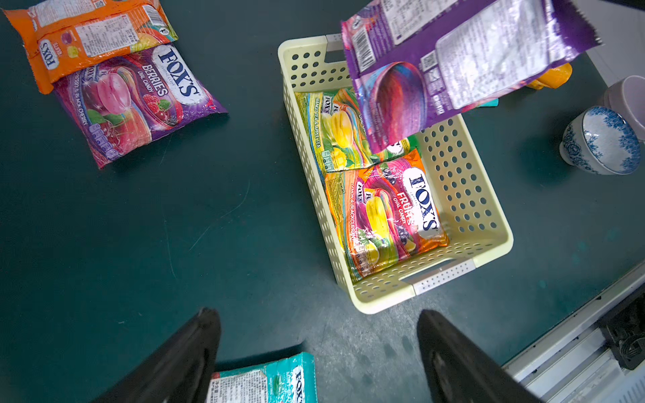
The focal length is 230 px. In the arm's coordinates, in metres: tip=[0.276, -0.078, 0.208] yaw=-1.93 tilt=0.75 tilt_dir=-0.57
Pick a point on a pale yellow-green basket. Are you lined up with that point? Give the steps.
Pale yellow-green basket: at (471, 214)
Going straight down, the gripper lands at: (288, 281)
Gap right in the image ≈ 0.236 m
Gap up in the image ≈ 0.078 m
Image right, in the arm's axes = (cos(yaw), sin(yaw)) = (cos(-1.93), sin(-1.93)) = (-0.352, -0.936)
Image up, in the arm's axes = (-sin(yaw), cos(yaw)) = (0.936, -0.352)
Move = gap right * image right + gap up * image up = 0.236 * (-0.352, -0.936) + 0.078 * (0.936, -0.352) = (-0.010, -0.248) m
Goal = tip + move = (0.276, -0.078) + (-0.010, -0.248) = (0.266, -0.326) m
Length of the move = sqrt((-0.010)^2 + (-0.248)^2) = 0.248 m
Lined up (within 0.02 m)? 0.248 >= 0.02, so no
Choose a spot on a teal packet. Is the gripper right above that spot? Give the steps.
Teal packet: at (281, 381)
Going straight down, the gripper lands at: (288, 281)
Gap right in the image ≈ -0.006 m
Gap up in the image ≈ -0.094 m
Image right, in the arm's axes = (cos(yaw), sin(yaw)) = (cos(-1.93), sin(-1.93)) = (-0.352, -0.936)
Image up, in the arm's axes = (-sin(yaw), cos(yaw)) = (0.936, -0.352)
Move = gap right * image right + gap up * image up = -0.006 * (-0.352, -0.936) + (-0.094) * (0.936, -0.352) = (-0.086, 0.039) m
Goal = tip + move = (0.276, -0.078) + (-0.086, 0.039) = (0.190, -0.039) m
Length of the move = sqrt((-0.086)^2 + 0.039^2) = 0.094 m
Lined up (within 0.02 m)? 0.094 >= 0.02, so no
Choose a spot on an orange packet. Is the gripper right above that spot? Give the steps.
Orange packet: at (75, 34)
Going straight down, the gripper lands at: (288, 281)
Gap right in the image ≈ -0.268 m
Gap up in the image ≈ 0.270 m
Image right, in the arm's axes = (cos(yaw), sin(yaw)) = (cos(-1.93), sin(-1.93)) = (-0.352, -0.936)
Image up, in the arm's axes = (-sin(yaw), cos(yaw)) = (0.936, -0.352)
Move = gap right * image right + gap up * image up = -0.268 * (-0.352, -0.936) + 0.270 * (0.936, -0.352) = (0.347, 0.156) m
Goal = tip + move = (0.276, -0.078) + (0.347, 0.156) = (0.623, 0.078) m
Length of the move = sqrt(0.347^2 + 0.156^2) = 0.380 m
Lined up (within 0.02 m)? 0.380 >= 0.02, so no
